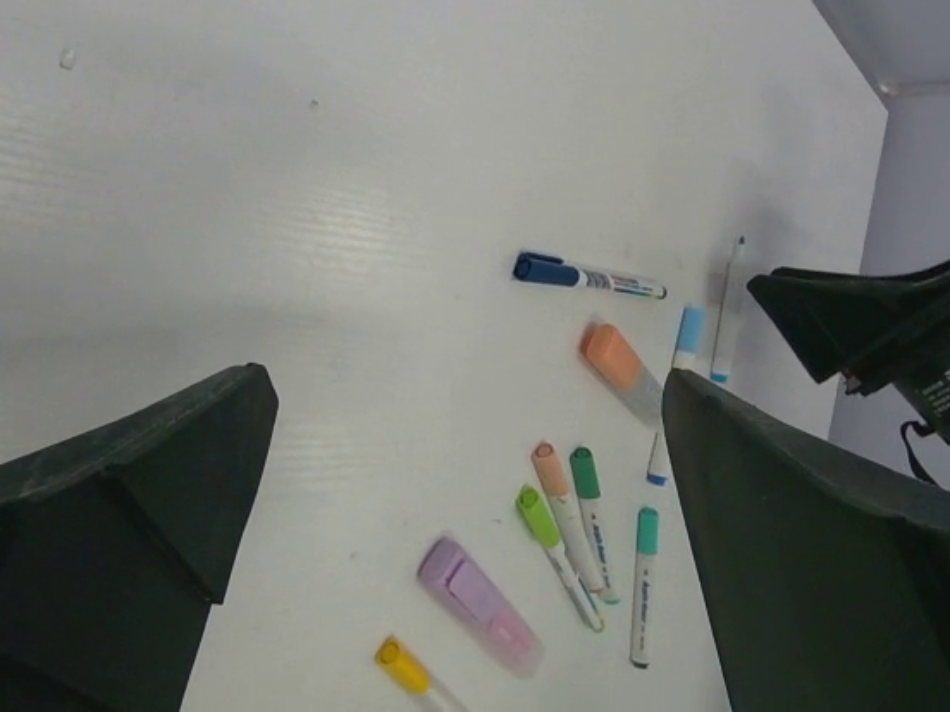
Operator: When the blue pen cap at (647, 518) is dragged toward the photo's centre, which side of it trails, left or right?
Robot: Right.
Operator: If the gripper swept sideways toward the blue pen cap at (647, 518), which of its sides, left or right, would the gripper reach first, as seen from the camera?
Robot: Left.
